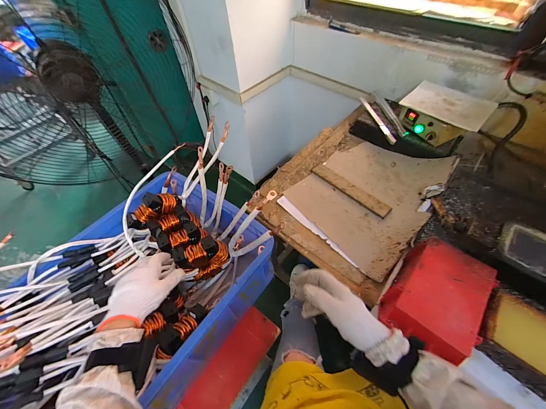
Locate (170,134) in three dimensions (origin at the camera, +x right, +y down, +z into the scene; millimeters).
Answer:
(-769, -523, 1724)

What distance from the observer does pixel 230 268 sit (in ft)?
2.252

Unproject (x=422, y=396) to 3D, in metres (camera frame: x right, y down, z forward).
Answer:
(0.193, 0.249, 0.299)

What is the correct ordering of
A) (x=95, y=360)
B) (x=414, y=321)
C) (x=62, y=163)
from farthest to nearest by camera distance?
1. (x=62, y=163)
2. (x=414, y=321)
3. (x=95, y=360)

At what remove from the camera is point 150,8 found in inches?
49.29

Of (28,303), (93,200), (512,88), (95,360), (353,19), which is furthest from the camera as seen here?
(93,200)

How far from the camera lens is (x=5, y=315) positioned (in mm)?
476

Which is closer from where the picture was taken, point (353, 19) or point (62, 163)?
point (353, 19)

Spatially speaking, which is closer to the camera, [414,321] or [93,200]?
[414,321]

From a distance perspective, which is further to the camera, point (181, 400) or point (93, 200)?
point (93, 200)

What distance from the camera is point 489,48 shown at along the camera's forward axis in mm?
800

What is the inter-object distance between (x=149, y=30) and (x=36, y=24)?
830 mm

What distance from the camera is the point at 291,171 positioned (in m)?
0.868

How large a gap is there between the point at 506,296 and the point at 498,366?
0.148 metres

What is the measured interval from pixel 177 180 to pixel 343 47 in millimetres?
975

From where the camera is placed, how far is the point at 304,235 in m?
0.725

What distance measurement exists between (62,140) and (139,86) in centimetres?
126.7

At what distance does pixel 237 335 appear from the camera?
606 millimetres

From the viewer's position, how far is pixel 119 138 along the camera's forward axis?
1096 mm

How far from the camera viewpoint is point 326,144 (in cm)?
95.4

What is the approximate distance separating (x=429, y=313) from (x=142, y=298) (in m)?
0.526

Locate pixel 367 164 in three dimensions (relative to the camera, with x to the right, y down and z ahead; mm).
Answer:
(368, -156, 895)

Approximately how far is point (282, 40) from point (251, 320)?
1.312 m
